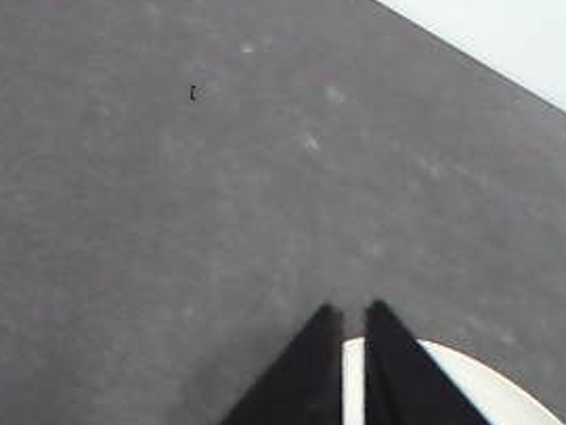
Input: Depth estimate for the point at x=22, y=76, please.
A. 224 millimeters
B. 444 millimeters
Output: B. 444 millimeters
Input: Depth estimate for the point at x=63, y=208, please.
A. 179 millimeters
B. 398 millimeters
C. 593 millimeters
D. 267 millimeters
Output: B. 398 millimeters
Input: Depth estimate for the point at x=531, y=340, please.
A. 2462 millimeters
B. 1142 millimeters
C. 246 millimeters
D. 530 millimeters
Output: D. 530 millimeters
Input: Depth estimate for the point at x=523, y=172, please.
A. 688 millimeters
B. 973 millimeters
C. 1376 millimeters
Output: A. 688 millimeters
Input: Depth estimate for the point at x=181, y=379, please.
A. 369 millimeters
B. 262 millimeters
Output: A. 369 millimeters
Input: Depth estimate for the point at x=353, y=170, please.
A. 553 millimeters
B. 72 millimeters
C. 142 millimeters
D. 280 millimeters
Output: A. 553 millimeters
